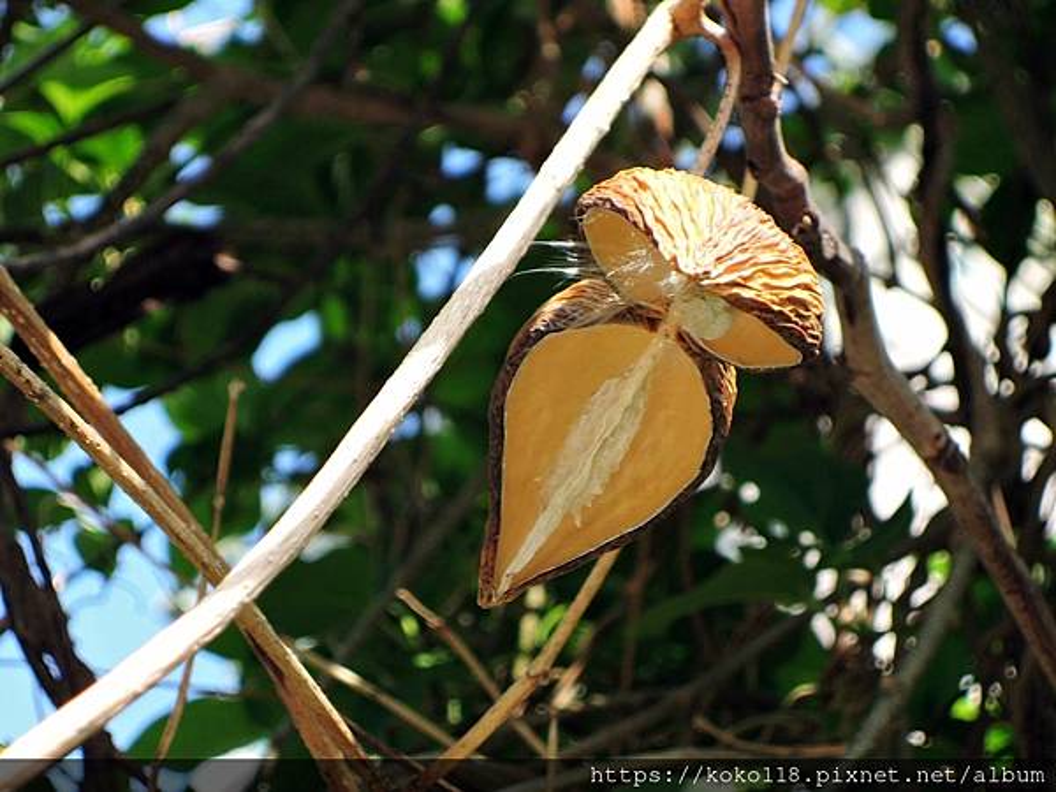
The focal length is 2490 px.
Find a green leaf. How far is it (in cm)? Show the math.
Position in the image: (738, 588)
Opposite edges: (641, 620), (805, 567)
Apparent span = sqrt((805 - 641)^2 + (620 - 567)^2) = 172 px
Actual span: about 5.8 cm
Distance = focal length * actual span / apparent span = 2490 * 5.8 / 172 = 84.0 cm
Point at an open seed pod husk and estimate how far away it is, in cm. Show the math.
Position in the image: (595, 435)
Opposite edges: (493, 604), (659, 319)
Apparent span = sqrt((659 - 493)^2 + (604 - 319)^2) = 330 px
Actual span: about 7.8 cm
Distance = focal length * actual span / apparent span = 2490 * 7.8 / 330 = 58.9 cm
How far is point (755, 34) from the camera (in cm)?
61.9
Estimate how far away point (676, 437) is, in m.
0.591
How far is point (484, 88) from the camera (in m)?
1.076
